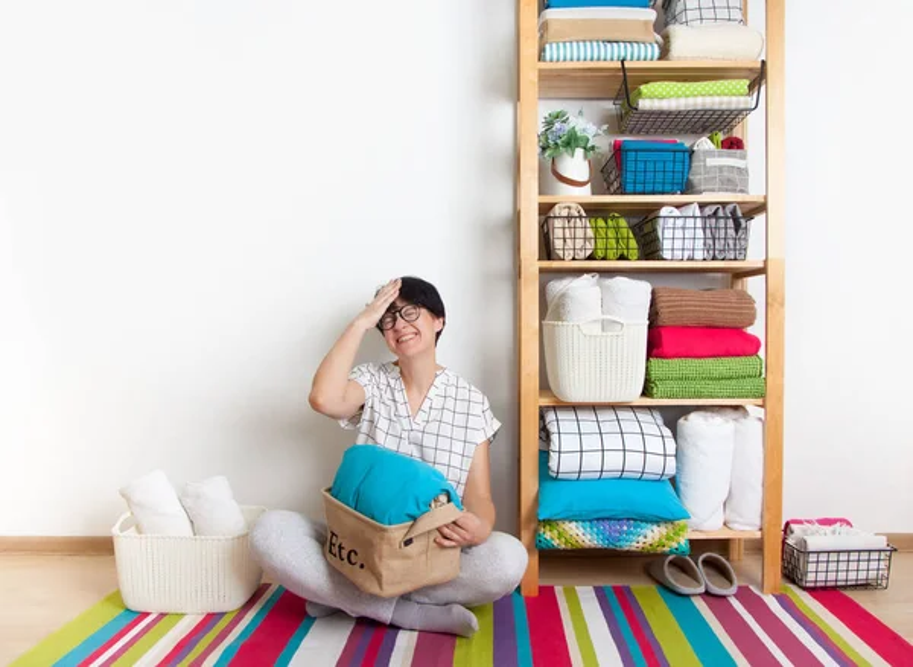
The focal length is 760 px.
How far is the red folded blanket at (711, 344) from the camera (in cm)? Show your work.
Endpoints: (647, 342), (760, 342)
True span ≈ 31.9 cm
Span in pixels = 760 - 647 = 113 px
Distance from the camera = focal length × true span / span in pixels = 760 × 31.9 / 113 = 214.5 cm
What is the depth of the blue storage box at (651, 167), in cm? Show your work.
Endpoints: (602, 166), (690, 168)
True span ≈ 24.7 cm
Span in pixels = √((690 - 602)² + (168 - 166)²) = 88 px
Distance from the camera = focal length × true span / span in pixels = 760 × 24.7 / 88 = 213.3 cm
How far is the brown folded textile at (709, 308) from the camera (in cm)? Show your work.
Endpoints: (650, 307), (756, 308)
True span ≈ 30.0 cm
Span in pixels = √((756 - 650)² + (308 - 307)²) = 106 px
Distance from the camera = focal length × true span / span in pixels = 760 × 30.0 / 106 = 215.1 cm
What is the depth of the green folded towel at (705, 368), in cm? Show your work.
Endpoints: (646, 370), (763, 366)
True span ≈ 32.9 cm
Span in pixels = √((763 - 646)² + (370 - 366)²) = 117 px
Distance from the camera = focal length × true span / span in pixels = 760 × 32.9 / 117 = 213.7 cm
